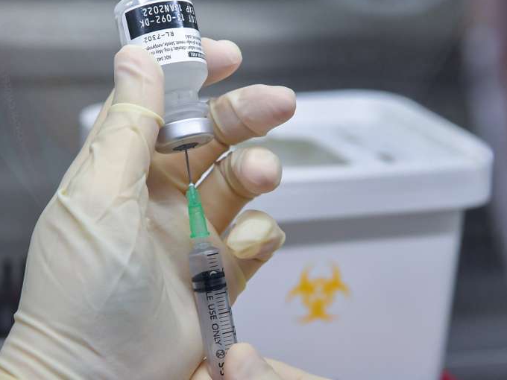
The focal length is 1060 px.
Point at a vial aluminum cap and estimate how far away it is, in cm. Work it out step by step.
Pixel: (184, 135)
Opposite edges: (155, 145), (212, 126)
Size in pixels = sqrt((212 - 155)^2 + (145 - 126)^2) = 60 px
Real size ≈ 1.3 cm
Distance = focal length * real size / size in pixels = 1060 * 1.3 / 60 = 23.0 cm
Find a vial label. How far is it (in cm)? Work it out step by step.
Pixel: (165, 30)
Opposite edges: (124, 12), (202, 48)
Size in pixels = sqrt((202 - 124)^2 + (48 - 12)^2) = 86 px
Real size ≈ 1.8 cm
Distance = focal length * real size / size in pixels = 1060 * 1.8 / 86 = 22.2 cm
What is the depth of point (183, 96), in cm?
23.9
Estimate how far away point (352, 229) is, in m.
0.310
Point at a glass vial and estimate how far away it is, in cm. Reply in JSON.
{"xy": [175, 57], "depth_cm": 22.4}
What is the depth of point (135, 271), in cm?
22.2
